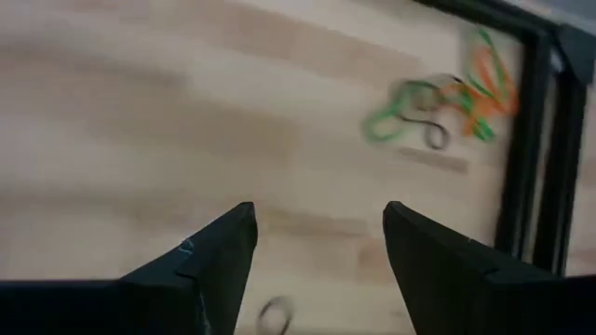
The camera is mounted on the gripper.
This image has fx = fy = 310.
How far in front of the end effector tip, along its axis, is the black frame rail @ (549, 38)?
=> The black frame rail @ (549, 38) is 24.2 centimetres ahead.
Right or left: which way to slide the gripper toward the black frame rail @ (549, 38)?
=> Right, as far as I can tell.
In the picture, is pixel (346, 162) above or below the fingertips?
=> Pixel (346, 162) appears above the fingertips in the picture.
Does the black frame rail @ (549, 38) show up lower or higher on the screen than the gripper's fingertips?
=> In the photo, the black frame rail @ (549, 38) appears higher than the gripper's fingertips.
